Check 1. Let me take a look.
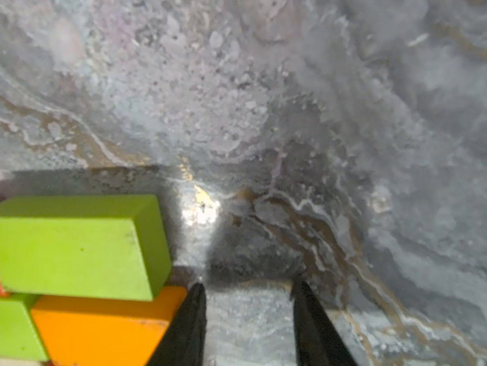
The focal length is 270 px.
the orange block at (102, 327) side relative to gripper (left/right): left
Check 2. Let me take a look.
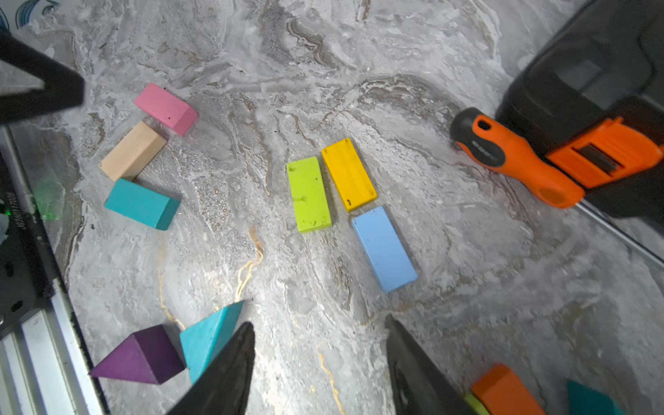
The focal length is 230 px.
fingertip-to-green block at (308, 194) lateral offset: left: 1.3 cm
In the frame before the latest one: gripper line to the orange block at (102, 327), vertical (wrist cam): down: 1.0 cm
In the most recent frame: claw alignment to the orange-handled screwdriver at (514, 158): right: 15.4 cm, up: 3.4 cm
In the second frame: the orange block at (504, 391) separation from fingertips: 15.5 cm
